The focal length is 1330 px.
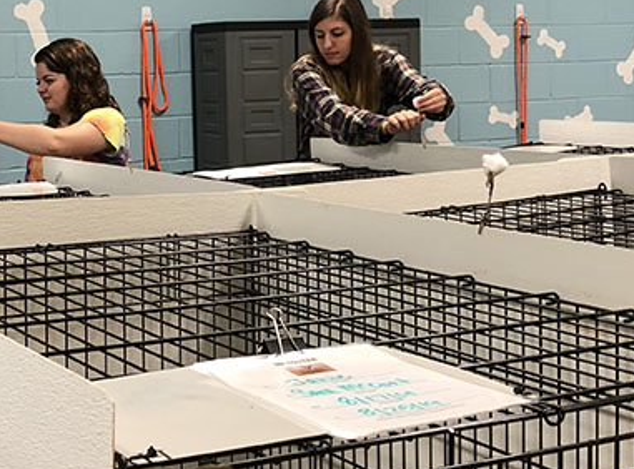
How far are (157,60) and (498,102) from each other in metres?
1.93

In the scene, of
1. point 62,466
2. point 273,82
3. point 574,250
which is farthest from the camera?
point 273,82

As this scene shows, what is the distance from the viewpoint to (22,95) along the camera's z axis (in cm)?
568

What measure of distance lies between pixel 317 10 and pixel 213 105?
6.13 ft

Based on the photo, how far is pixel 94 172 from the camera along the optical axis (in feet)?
10.8

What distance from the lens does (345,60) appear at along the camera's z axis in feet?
13.1

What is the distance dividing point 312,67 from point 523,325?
89.4 inches

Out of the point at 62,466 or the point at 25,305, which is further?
the point at 25,305

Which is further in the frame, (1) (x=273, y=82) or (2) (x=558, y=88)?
(2) (x=558, y=88)

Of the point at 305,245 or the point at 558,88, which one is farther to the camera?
the point at 558,88

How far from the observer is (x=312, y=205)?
2489mm

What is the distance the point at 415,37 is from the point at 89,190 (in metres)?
3.11

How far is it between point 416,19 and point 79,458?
5.40 m

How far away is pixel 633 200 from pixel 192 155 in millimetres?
3362

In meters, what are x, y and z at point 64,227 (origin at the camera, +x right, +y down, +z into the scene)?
(-0.48, -0.01, 2.52)

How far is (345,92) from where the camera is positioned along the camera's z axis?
398 centimetres

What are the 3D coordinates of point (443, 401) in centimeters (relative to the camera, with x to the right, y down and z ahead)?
(13, 17, 138)

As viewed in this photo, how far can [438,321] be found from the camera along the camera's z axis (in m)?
1.94

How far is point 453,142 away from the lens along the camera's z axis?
22.3ft

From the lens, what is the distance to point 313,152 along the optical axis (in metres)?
4.01

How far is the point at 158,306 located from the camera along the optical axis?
203cm

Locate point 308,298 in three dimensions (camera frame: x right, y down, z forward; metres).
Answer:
(-0.01, 0.11, 2.27)

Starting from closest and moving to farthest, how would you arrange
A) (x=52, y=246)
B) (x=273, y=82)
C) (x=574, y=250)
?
1. (x=574, y=250)
2. (x=52, y=246)
3. (x=273, y=82)
